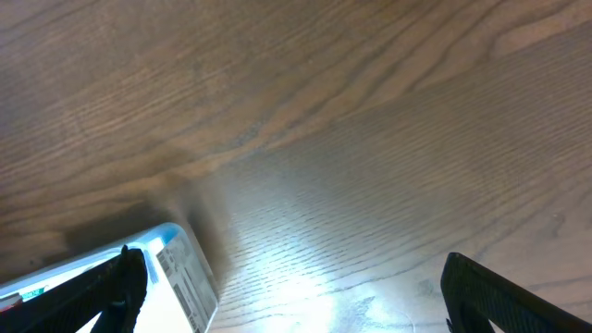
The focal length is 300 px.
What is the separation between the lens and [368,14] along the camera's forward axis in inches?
10.52

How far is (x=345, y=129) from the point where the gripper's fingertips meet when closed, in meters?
0.21

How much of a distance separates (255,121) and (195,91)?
66mm

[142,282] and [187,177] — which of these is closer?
[142,282]

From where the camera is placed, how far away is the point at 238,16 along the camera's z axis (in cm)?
27.8

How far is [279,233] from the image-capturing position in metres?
0.31

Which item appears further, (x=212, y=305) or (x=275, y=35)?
(x=212, y=305)

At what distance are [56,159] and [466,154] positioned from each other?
1.370ft

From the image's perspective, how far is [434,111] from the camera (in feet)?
0.90

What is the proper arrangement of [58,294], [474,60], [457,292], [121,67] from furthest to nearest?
1. [121,67]
2. [474,60]
3. [457,292]
4. [58,294]

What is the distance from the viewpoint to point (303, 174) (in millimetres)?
297

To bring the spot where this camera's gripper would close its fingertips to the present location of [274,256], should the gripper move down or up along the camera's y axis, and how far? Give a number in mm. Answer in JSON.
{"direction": "down", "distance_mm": 61}

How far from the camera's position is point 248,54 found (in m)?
0.28

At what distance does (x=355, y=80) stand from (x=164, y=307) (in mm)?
271

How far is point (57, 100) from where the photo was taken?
30.8cm

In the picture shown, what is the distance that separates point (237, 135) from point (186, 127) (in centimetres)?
5.3

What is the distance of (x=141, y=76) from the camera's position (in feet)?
0.97

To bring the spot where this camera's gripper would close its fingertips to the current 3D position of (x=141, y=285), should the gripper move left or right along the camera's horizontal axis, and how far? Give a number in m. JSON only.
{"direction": "left", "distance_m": 0.047}

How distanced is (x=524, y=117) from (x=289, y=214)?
23.6cm

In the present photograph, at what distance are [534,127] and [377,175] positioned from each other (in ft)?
0.48

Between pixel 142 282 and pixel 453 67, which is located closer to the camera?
pixel 142 282

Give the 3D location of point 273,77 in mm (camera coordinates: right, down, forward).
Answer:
(-19, -83, 284)

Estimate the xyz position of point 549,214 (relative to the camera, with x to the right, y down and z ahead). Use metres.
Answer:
(0.242, 0.046, 0.280)

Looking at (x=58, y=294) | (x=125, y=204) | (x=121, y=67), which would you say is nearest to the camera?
(x=58, y=294)

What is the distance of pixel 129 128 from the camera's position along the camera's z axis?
12.03 inches

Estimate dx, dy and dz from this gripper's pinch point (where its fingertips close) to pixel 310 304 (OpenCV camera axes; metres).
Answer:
(0.018, 0.114, 0.224)

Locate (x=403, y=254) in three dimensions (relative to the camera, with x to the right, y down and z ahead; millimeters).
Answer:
(111, 90, 300)
